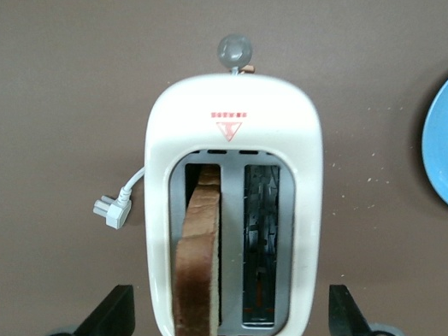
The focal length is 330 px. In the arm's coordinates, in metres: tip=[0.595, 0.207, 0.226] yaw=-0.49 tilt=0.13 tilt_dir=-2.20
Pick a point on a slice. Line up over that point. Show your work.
Slice: at (200, 241)
Going straight down, the gripper lands at: (241, 228)
Offset right in the image: about -0.018 m
Offset up in the image: about 0.017 m, after correcting for the viewing angle (in raw pixels, the point is below the landing spot)
Image right, in the arm's axes = (cos(yaw), sin(yaw)) = (cos(-0.49), sin(-0.49)) = (0.882, -0.471)
Image up, in the arm's axes = (-sin(yaw), cos(yaw)) = (0.471, 0.882)
Move = offset right * image right + offset up * image up = -0.018 * (0.882, -0.471) + 0.017 * (0.471, 0.882) = (-0.008, 0.023) m
Goal = tip + move = (0.595, 0.207) + (-0.008, 0.023) = (0.587, 0.230) m
Distance to move = sqrt((-0.008)^2 + 0.023^2) = 0.024 m
Lined up before moving (within 0.02 m)? 0.024 >= 0.02, so no
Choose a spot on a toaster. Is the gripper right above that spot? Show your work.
Toaster: at (233, 104)
Going straight down, the gripper lands at: (241, 228)
Offset right in the image: about -0.002 m
Offset up in the image: about 0.089 m
Image right, in the arm's axes = (cos(yaw), sin(yaw)) = (cos(-0.49), sin(-0.49)) = (0.882, -0.471)
Image up, in the arm's axes = (-sin(yaw), cos(yaw)) = (0.471, 0.882)
Move = offset right * image right + offset up * image up = -0.002 * (0.882, -0.471) + 0.089 * (0.471, 0.882) = (0.040, 0.079) m
Goal = tip + move = (0.595, 0.207) + (0.040, 0.079) = (0.635, 0.286) m
Distance to move = sqrt(0.040^2 + 0.079^2) = 0.089 m
Lined up (within 0.02 m)? 0.089 >= 0.02, so no
